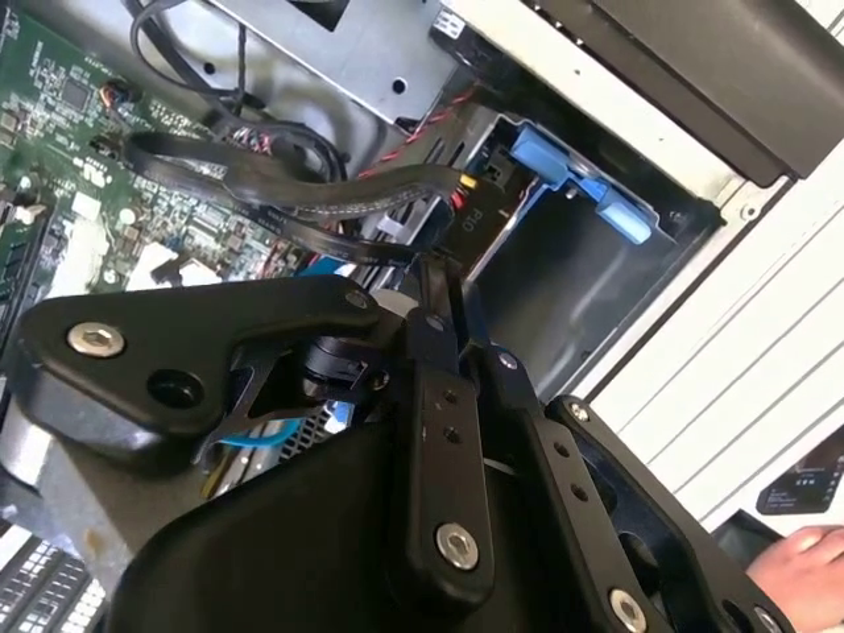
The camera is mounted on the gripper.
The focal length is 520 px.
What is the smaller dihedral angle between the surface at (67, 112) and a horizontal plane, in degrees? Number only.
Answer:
3
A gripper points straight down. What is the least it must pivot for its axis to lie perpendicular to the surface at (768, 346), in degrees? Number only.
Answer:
0
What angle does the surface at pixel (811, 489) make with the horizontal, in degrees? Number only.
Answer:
5
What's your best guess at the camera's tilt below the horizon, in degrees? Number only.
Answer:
64
